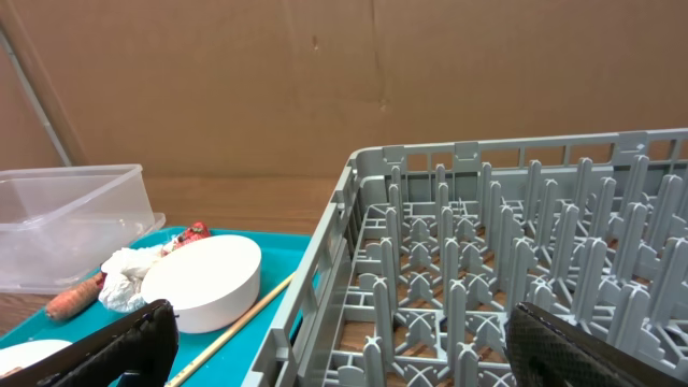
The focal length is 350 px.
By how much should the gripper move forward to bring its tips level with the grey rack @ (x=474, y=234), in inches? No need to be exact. 11 inches from the fingertips.
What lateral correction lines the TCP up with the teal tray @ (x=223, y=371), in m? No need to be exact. Should be 0.10 metres left.
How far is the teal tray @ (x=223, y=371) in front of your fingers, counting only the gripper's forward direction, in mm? 135 millimetres in the pointing direction.
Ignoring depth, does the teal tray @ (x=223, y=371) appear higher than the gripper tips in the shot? No.
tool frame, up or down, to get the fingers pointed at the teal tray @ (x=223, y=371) Shift down.
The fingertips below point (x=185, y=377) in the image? No.
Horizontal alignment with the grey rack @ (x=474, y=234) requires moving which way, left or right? It's right for the grey rack @ (x=474, y=234).
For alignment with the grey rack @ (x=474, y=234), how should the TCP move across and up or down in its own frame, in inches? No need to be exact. It's 6 inches right and 6 inches down.
